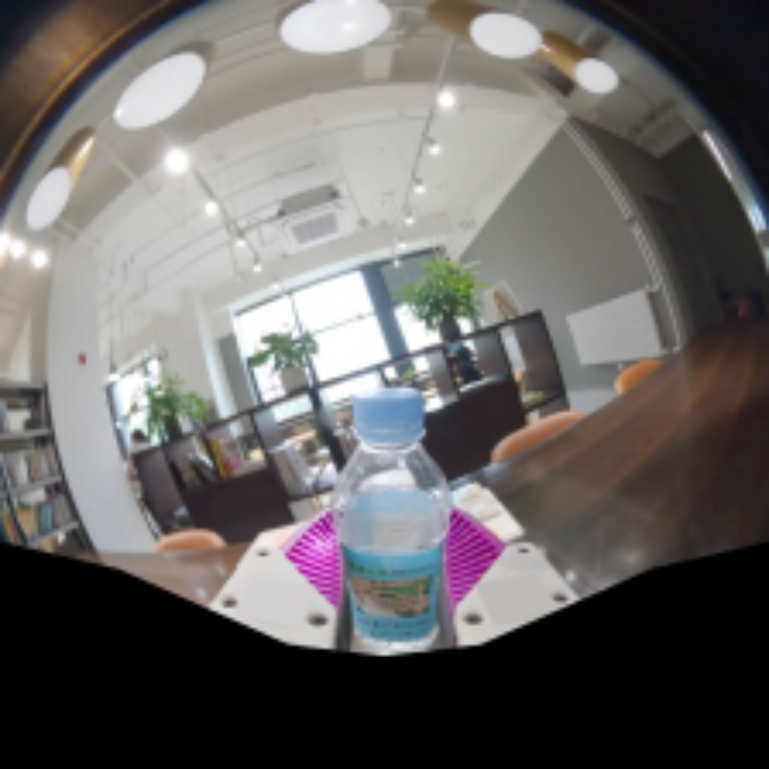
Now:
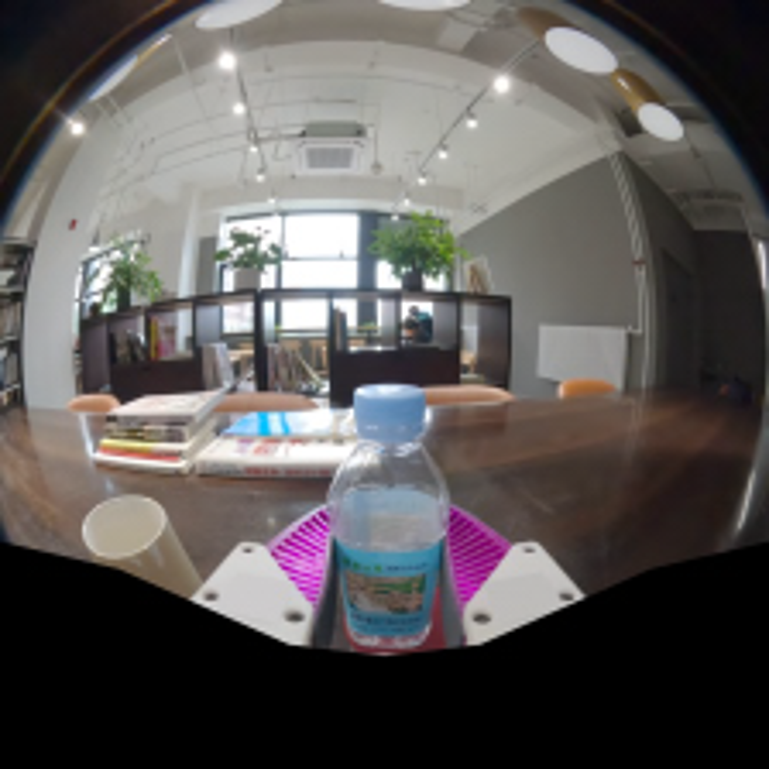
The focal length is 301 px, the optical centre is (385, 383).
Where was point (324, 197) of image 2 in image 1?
[322, 266]
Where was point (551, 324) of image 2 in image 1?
[576, 311]
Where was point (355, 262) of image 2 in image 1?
[374, 317]
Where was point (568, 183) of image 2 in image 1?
[538, 169]
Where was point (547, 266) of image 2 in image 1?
[552, 257]
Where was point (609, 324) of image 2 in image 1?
[627, 291]
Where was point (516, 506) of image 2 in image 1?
[629, 523]
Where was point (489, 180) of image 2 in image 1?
[466, 194]
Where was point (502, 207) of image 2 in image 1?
[489, 216]
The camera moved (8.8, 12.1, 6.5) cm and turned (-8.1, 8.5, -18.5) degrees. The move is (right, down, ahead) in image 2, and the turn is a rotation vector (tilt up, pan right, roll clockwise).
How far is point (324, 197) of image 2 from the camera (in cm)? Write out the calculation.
In image 1: (322, 266)
Lens distortion: too large to triangulate
Estimated depth ≈ 487.7 cm
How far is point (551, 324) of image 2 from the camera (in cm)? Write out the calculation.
In image 1: (576, 311)
Lens distortion: too large to triangulate
Estimated depth ≈ 341.5 cm
